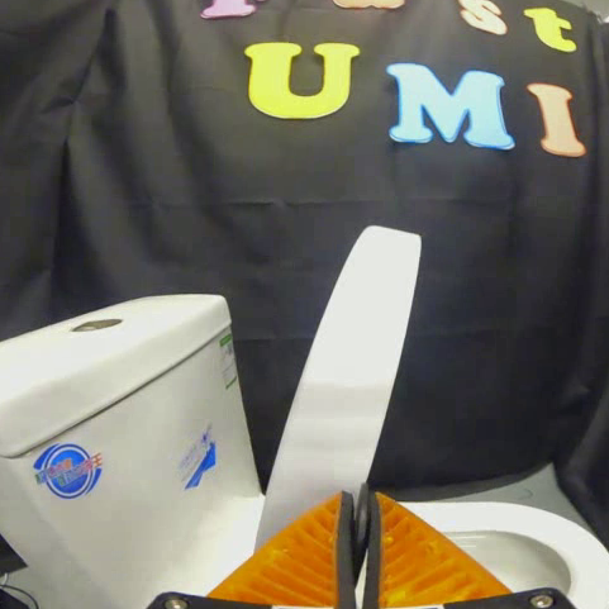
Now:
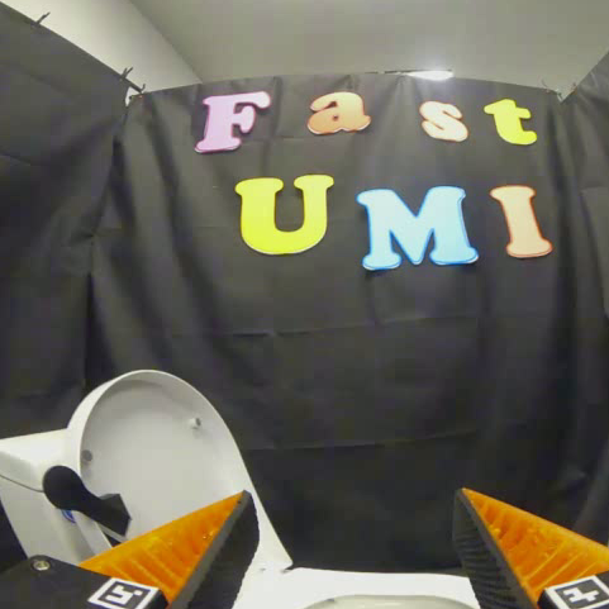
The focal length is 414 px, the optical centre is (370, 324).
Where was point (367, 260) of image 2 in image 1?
[395, 131]
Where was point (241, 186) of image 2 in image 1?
[252, 49]
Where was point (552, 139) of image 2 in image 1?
[590, 55]
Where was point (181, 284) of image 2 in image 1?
[174, 150]
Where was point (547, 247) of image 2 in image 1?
[581, 150]
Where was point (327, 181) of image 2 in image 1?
[352, 51]
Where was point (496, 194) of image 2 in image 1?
[534, 89]
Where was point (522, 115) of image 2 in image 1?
[562, 26]
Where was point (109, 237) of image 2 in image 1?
[92, 102]
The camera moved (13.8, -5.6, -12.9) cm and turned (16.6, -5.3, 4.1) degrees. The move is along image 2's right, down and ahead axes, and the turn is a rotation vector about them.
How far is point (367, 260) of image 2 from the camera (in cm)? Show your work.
Match in image 1: (395, 131)
Lens distortion: too large to triangulate
Estimated depth ~ 127.6 cm
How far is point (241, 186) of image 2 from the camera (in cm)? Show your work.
Match in image 1: (252, 49)
Lens distortion: too large to triangulate
Estimated depth ~ 131.0 cm
